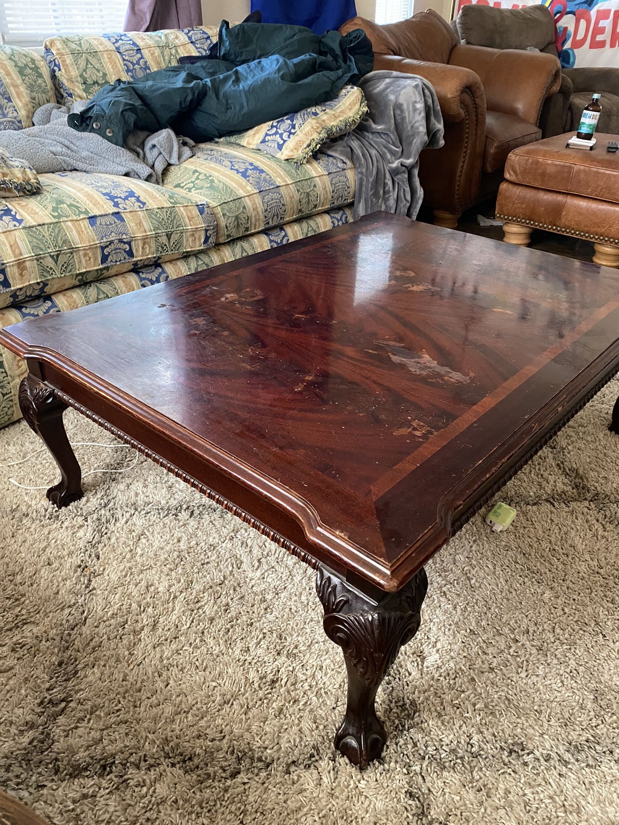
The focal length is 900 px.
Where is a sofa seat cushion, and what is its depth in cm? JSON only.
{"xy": [259, 187], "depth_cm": 281.5}
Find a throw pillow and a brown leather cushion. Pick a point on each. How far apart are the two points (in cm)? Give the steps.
Throw pillow: pixel (306, 128), depth ≈ 297.8 cm
Brown leather cushion: pixel (409, 36), depth ≈ 384.9 cm
Difference across the image ≈ 80.0 cm
Depth difference = 384.9 − 297.8 = 87.1 cm
Distance = √(difference across the image² + depth difference²) = √(80.0² + 87.1²) = 118.3 cm
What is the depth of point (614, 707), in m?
1.824
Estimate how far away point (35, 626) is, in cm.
193.4
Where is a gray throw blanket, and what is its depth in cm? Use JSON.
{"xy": [390, 142], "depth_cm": 319.6}
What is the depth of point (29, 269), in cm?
234.8
